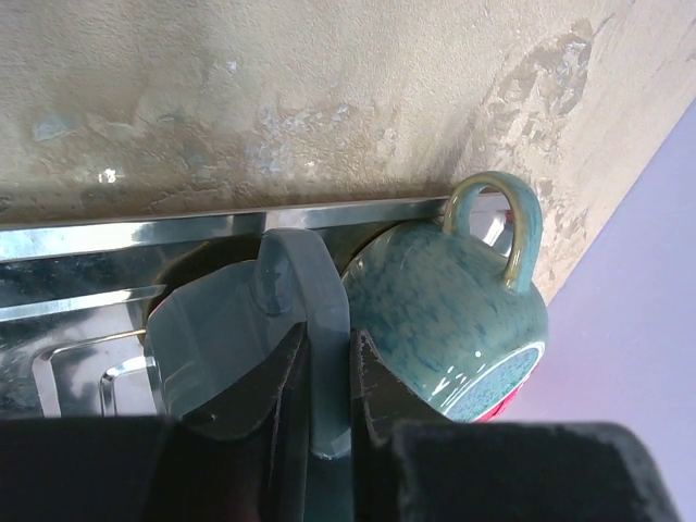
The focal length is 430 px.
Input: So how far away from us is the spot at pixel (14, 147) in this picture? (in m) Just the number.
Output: 0.114
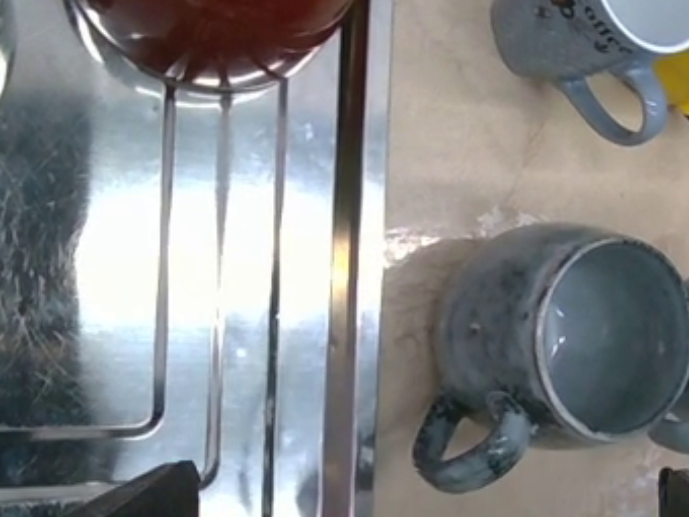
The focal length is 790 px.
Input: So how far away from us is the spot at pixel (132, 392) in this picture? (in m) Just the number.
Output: 0.312
